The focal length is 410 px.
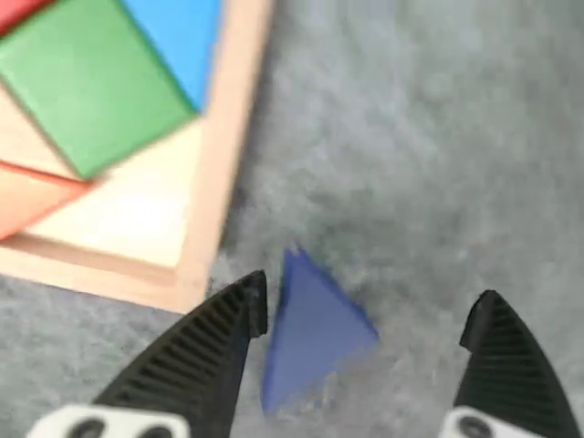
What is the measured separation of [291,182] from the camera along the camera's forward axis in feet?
0.411

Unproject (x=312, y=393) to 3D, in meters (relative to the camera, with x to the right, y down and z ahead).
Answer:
(0.010, 0.068, 0.159)

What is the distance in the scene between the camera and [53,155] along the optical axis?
0.119 m

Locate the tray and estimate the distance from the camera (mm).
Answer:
(224, 164), 121 mm

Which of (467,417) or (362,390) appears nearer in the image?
(467,417)

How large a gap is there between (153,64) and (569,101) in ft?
0.384

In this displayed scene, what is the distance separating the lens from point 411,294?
0.143 m

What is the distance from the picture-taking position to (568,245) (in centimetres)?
13.8

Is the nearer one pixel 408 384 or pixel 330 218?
pixel 330 218

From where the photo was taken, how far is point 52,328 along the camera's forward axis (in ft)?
0.464

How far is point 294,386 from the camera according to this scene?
0.153m

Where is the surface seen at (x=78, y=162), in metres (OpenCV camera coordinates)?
(-0.059, -0.015, 0.118)

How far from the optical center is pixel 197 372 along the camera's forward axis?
0.089 meters

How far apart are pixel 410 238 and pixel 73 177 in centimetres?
10.5

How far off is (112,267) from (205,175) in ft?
0.137

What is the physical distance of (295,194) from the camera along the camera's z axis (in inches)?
4.99

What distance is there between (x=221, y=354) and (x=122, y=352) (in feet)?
0.229

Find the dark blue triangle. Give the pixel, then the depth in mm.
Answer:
(310, 338), 144 mm
